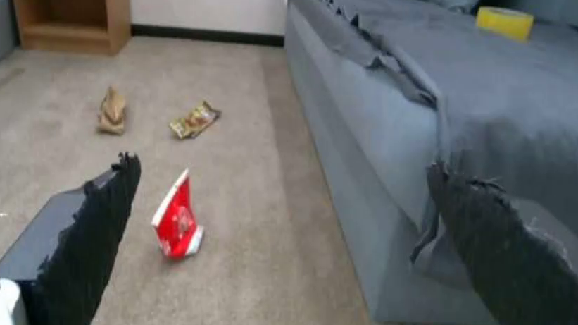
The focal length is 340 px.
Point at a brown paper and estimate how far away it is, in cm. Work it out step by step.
Position in the image: (112, 107)
Edges: (110, 133), (114, 88)
Span in pixels = √((114 - 110)² + (133 - 88)²) = 45 px
True span ≈ 14.4 cm
Distance = focal length × true span / span in pixels = 340 × 14.4 / 45 = 108.8 cm
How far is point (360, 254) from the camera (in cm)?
65.7
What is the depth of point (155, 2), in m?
1.780
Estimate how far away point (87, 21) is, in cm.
168.0
